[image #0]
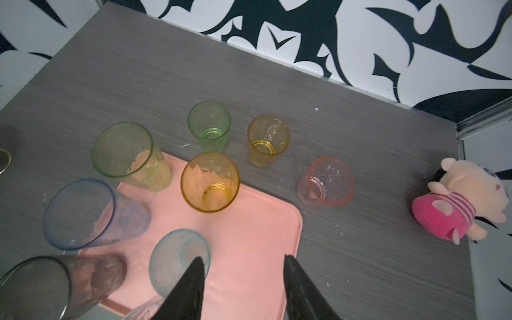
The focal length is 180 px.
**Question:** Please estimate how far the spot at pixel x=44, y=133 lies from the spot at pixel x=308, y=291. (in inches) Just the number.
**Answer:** 23.4

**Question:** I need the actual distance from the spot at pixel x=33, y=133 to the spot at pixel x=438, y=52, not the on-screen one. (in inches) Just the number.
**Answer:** 37.4

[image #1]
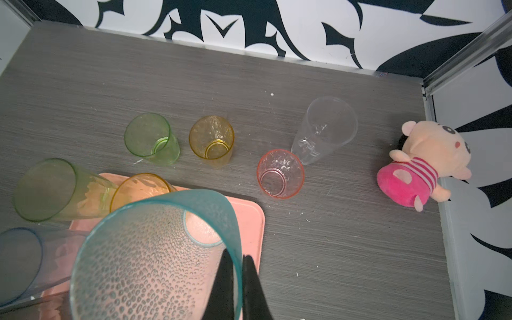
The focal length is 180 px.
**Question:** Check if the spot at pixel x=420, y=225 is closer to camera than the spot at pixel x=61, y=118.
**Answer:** yes

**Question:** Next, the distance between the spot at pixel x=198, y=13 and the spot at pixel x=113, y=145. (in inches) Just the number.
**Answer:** 14.8

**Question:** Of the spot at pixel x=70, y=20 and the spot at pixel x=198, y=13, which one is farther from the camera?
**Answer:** spot at pixel x=70, y=20

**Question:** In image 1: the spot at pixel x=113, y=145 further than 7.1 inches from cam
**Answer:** yes

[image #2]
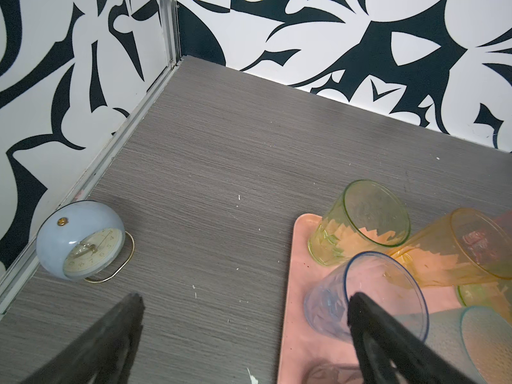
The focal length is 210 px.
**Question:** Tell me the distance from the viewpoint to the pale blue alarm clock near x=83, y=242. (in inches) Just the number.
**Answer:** 9.4

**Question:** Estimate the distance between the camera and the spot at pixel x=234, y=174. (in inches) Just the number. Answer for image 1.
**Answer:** 16.0

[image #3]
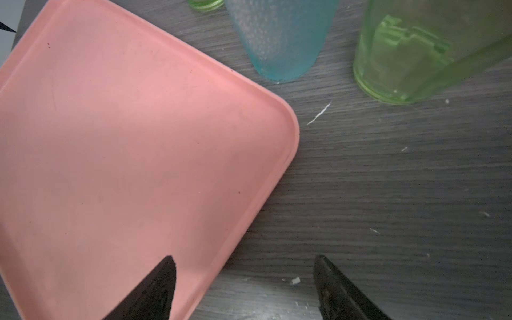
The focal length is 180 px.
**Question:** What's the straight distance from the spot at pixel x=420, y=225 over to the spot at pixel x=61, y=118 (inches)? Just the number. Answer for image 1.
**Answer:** 33.7

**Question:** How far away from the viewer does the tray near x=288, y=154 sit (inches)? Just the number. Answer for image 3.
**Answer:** 5.3

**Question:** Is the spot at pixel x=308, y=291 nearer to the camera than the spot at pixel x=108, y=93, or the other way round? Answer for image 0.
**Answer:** spot at pixel x=308, y=291

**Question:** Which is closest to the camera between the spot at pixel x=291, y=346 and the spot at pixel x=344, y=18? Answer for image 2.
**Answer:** spot at pixel x=291, y=346

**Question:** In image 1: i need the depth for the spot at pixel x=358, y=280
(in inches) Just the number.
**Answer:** 13.7

